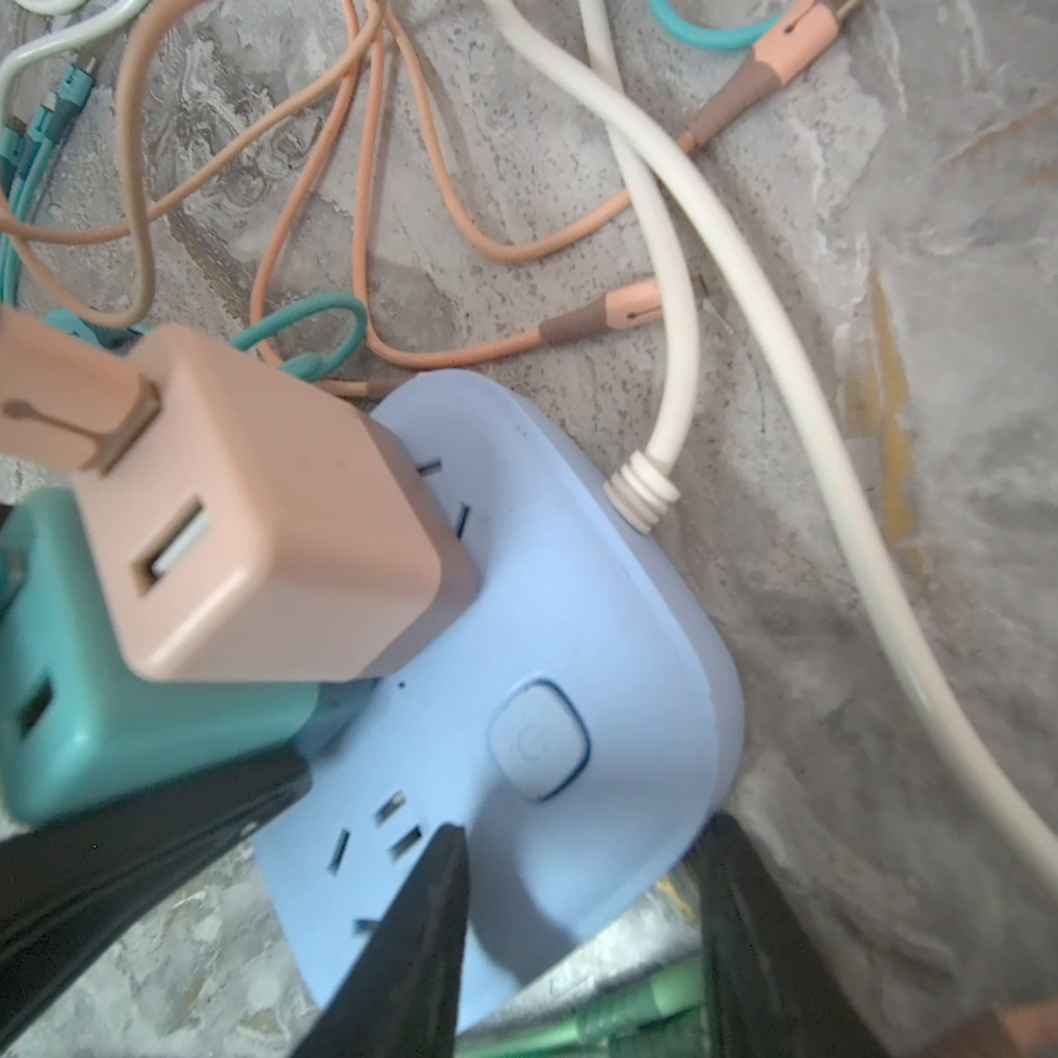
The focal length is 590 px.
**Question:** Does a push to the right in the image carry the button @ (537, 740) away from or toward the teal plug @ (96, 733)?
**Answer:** away from

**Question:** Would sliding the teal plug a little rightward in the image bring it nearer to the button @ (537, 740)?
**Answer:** yes

